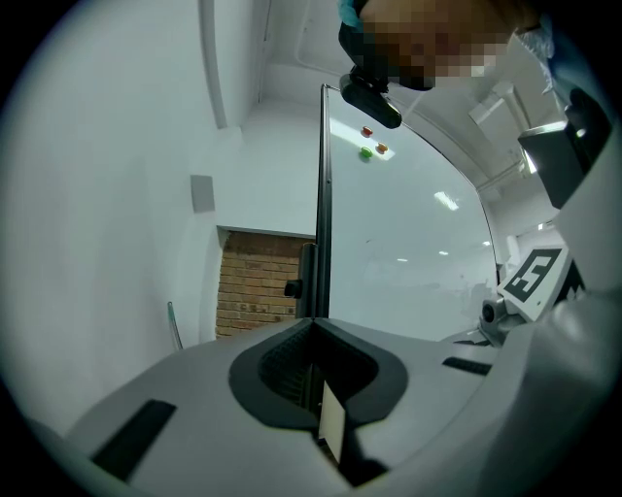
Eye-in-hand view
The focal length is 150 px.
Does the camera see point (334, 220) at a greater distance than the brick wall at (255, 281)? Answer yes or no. No.
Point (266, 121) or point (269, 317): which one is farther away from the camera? Point (266, 121).
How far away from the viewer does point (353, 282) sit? 19.8 cm.
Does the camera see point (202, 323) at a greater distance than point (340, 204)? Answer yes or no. Yes.
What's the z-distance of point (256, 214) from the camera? 91.8 cm.
